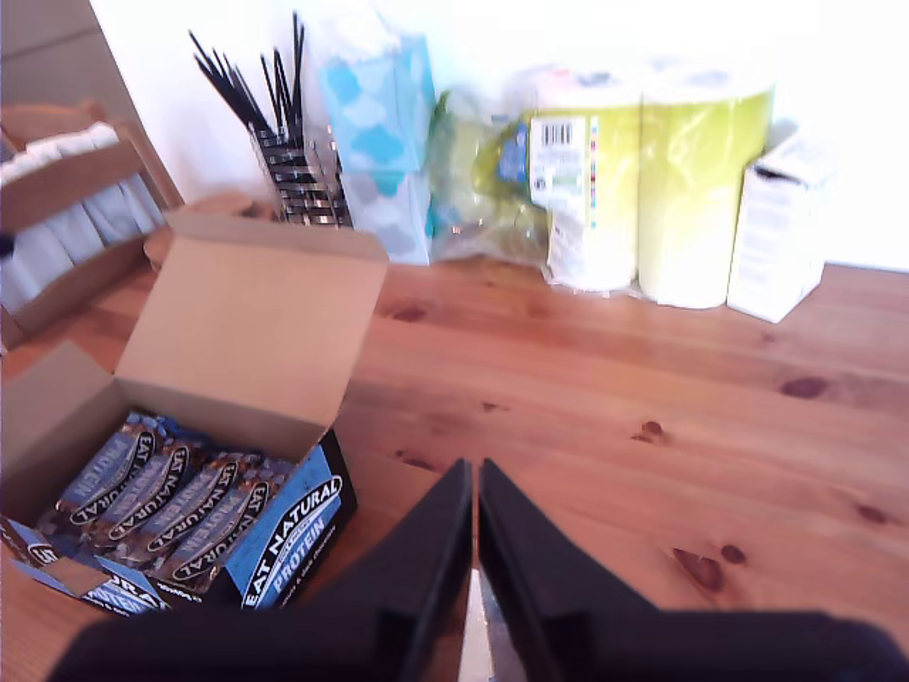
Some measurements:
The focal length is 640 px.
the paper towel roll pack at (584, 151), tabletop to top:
8.5 inches
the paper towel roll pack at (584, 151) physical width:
4.2 inches
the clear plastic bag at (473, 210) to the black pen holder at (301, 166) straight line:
11.1 inches
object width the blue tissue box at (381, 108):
4.9 inches
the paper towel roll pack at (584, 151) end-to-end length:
8.7 inches
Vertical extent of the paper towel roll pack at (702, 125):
8.5 inches
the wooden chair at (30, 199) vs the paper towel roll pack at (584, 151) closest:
the paper towel roll pack
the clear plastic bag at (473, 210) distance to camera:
30.9 inches
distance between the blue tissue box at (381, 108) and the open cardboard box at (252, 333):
13.2 inches
